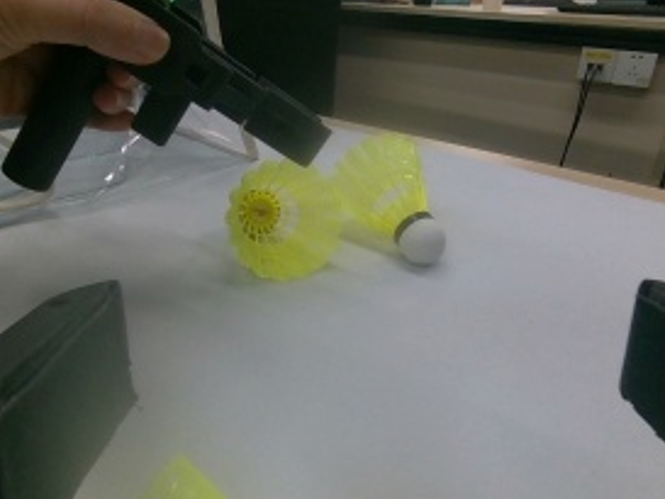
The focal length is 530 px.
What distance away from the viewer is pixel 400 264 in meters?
0.31

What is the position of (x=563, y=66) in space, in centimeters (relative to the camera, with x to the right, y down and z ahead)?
(62.1, -48.9, 143.2)

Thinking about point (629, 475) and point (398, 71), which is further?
point (398, 71)

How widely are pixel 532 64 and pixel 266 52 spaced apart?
747mm

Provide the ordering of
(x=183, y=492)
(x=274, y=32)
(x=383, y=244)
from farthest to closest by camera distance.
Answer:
1. (x=274, y=32)
2. (x=383, y=244)
3. (x=183, y=492)

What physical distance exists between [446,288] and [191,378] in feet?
0.46

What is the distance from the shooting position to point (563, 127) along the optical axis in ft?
4.88

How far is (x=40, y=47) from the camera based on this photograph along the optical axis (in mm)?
247

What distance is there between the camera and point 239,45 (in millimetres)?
1188

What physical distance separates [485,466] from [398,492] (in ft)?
0.11

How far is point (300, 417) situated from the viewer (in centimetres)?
19.7

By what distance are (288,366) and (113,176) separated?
0.922ft

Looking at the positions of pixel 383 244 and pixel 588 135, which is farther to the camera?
pixel 588 135

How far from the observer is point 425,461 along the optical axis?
179 millimetres

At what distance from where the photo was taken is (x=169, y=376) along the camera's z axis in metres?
0.22

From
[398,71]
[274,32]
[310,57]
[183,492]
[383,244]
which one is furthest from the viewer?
[398,71]

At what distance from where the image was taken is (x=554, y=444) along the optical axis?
0.19 meters

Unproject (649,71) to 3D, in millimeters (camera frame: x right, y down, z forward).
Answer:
(771, -433, 1298)

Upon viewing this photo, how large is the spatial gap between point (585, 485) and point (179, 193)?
32.6cm

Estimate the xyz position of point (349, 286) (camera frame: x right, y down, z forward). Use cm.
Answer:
(0.9, 2.0, 28.4)

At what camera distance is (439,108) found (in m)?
1.70

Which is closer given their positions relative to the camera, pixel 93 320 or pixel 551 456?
pixel 93 320
